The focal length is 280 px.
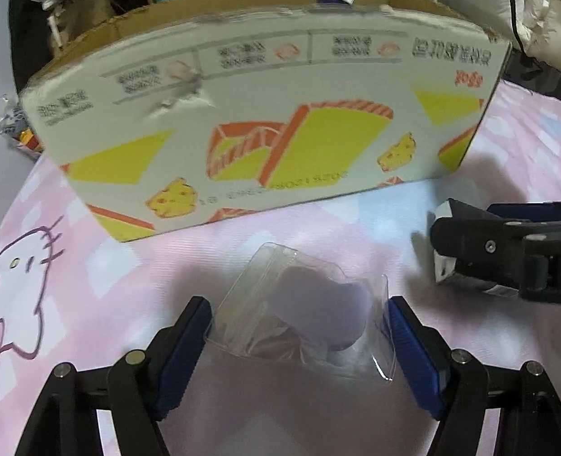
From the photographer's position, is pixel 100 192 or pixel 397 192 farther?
pixel 397 192

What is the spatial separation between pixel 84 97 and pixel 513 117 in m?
0.40

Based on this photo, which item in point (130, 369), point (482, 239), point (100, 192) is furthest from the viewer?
point (100, 192)

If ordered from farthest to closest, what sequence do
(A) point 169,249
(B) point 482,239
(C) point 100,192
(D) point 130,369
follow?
(A) point 169,249
(C) point 100,192
(B) point 482,239
(D) point 130,369

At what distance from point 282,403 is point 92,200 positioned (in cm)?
13.8

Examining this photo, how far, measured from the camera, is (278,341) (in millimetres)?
104

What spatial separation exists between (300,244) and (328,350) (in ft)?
0.22

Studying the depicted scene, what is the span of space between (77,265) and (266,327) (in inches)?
5.51

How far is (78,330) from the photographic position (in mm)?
127

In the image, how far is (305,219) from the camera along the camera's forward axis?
163mm

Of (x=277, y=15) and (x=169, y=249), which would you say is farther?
(x=169, y=249)

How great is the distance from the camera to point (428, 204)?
165 mm

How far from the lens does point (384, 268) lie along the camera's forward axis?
143 mm

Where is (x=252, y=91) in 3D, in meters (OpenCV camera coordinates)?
(-0.011, -0.053, 0.099)

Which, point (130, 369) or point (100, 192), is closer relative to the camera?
point (130, 369)

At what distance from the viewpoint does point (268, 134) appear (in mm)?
119

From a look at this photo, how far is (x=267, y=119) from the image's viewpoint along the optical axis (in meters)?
0.11

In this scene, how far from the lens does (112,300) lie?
0.14 metres

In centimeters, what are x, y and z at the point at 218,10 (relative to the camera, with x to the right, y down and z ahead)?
(-5.2, -17.0, 16.6)

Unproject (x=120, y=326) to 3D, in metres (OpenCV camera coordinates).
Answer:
(-0.090, 0.054, 0.130)

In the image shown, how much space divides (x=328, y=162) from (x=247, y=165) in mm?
42

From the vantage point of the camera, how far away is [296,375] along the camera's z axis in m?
0.12
